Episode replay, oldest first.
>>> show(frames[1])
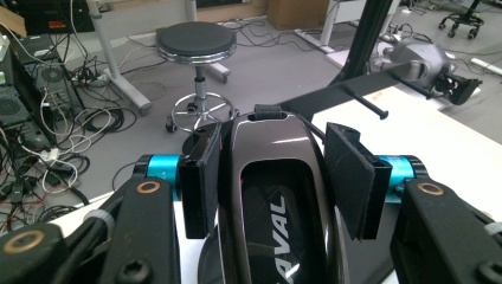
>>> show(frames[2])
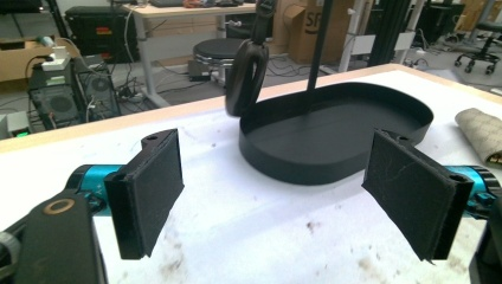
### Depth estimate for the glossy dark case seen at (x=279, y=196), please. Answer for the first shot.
approximately 0.09 m

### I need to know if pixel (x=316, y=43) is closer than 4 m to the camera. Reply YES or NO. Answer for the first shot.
YES

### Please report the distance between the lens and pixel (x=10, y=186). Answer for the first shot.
approximately 1.08 m

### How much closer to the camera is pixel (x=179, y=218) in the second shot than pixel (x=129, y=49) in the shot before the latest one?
1.74 m

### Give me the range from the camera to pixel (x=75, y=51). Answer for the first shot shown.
approximately 1.83 m

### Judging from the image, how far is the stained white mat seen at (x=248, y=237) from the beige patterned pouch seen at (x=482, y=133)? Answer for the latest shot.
approximately 0.33 m

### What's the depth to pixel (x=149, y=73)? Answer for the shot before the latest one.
approximately 1.74 m

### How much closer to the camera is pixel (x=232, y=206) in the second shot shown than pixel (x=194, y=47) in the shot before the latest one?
0.69 m

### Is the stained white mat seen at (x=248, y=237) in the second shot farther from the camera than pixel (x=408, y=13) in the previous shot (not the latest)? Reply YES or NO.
NO

